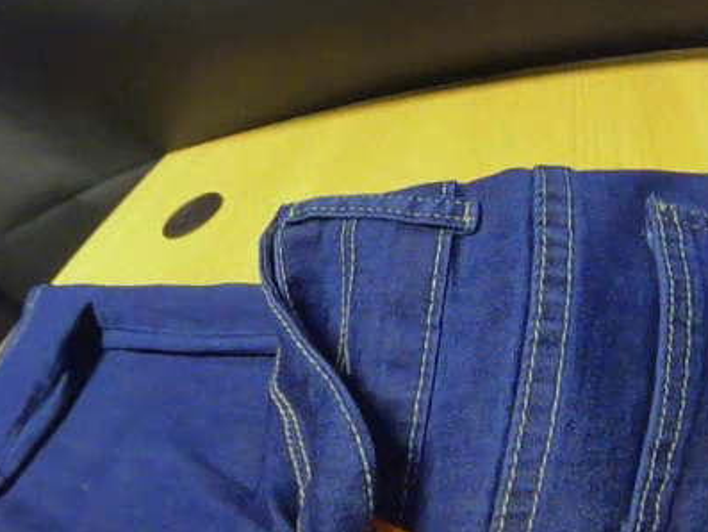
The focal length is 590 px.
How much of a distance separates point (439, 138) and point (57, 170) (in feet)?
1.518

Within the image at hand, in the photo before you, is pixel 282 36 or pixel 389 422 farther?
pixel 282 36

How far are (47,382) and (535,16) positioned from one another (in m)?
0.435

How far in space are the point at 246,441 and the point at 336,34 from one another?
377 mm

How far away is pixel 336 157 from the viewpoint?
0.405 m

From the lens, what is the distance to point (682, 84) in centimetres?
32.0

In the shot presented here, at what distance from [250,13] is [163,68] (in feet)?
0.362

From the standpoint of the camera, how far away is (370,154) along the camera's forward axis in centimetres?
38.9

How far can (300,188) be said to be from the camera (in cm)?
38.9

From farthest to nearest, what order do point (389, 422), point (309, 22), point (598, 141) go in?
point (309, 22) > point (598, 141) > point (389, 422)

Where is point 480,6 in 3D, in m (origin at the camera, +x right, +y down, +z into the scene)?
(0.098, -0.227, 0.390)

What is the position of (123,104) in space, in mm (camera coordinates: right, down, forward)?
(-231, -188, 524)

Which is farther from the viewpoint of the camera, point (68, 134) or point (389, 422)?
point (68, 134)

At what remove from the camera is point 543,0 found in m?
0.374

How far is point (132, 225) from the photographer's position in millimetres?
455

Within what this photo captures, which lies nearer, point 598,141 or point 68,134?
point 598,141

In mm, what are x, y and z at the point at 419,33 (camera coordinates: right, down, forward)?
(54, -212, 421)

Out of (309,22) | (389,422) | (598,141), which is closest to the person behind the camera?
(389,422)

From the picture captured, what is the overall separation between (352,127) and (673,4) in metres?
0.281

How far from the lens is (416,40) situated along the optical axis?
1.400ft

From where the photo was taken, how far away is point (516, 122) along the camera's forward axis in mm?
354

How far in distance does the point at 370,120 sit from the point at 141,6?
24.5 centimetres

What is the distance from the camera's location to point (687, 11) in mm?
340
